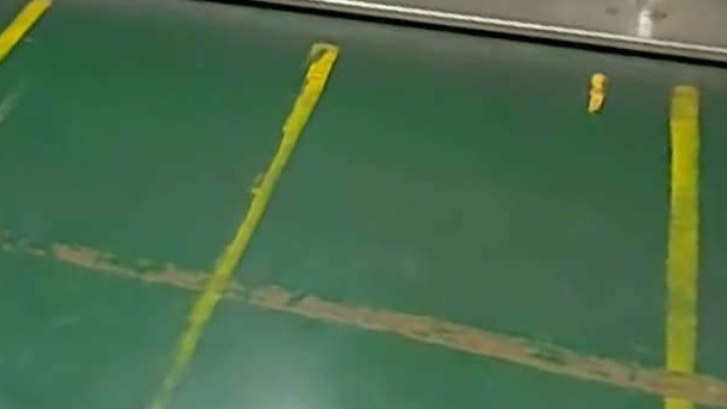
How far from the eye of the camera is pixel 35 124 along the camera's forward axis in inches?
34.45

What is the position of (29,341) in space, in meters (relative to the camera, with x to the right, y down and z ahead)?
(-0.258, 0.106, 0.703)

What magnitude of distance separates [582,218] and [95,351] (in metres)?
0.414

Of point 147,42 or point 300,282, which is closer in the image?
point 300,282

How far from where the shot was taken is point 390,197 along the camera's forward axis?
0.825 m

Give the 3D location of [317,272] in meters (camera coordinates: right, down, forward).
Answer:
(-0.038, 0.054, 0.758)

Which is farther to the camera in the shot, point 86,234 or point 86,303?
point 86,234

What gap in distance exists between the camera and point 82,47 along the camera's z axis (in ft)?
3.110

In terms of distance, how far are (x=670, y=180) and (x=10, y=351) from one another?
1.868 ft

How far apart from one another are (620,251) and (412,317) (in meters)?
0.190

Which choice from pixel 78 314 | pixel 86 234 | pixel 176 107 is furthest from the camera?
pixel 176 107

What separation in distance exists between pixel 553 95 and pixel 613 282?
9.02 inches

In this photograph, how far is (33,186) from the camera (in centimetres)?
82.9

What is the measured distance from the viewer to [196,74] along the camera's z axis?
0.932 m

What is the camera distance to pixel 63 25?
97.8 centimetres

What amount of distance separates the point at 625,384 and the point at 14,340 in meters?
0.454

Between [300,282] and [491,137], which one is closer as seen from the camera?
[300,282]

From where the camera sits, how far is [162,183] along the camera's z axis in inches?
33.90

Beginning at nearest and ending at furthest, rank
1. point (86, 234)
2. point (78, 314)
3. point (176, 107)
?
point (78, 314) < point (86, 234) < point (176, 107)

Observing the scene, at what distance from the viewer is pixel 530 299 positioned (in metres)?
0.759

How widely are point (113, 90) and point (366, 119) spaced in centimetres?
25.3

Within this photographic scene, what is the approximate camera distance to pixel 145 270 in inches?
29.55

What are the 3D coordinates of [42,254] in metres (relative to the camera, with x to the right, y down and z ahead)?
(-0.270, 0.043, 0.763)
